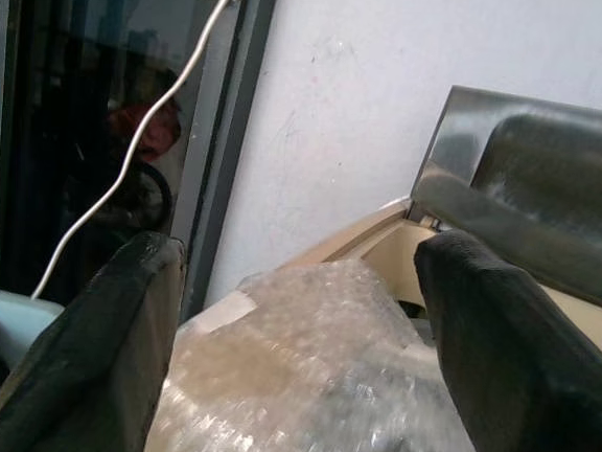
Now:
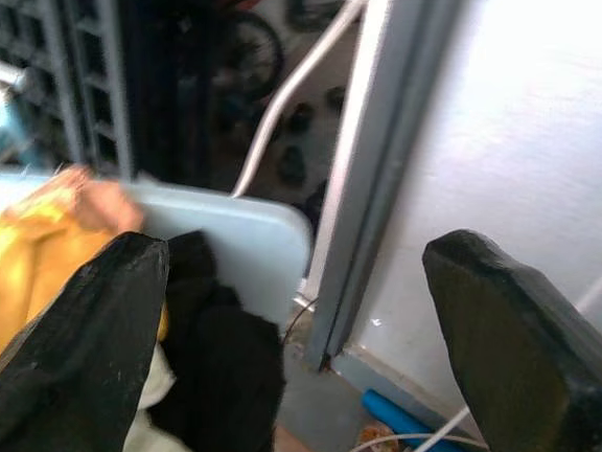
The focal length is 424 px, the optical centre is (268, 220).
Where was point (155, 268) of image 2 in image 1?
on the gripper
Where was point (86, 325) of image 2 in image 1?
on the gripper
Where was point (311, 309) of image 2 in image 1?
hidden
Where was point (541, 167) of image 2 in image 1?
hidden
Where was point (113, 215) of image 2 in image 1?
out of view
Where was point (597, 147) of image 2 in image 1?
hidden
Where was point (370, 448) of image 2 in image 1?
out of view
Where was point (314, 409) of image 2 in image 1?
out of view
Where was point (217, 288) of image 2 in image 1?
out of view
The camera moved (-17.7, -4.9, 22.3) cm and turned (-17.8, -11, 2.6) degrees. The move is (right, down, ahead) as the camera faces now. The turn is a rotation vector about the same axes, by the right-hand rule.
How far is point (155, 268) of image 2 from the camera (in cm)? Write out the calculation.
In image 1: it moves with the camera, so can't triangulate
Estimated depth ≈ 9.2 cm
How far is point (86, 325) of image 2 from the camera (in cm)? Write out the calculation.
In image 1: it moves with the camera, so can't triangulate
Estimated depth ≈ 6.2 cm
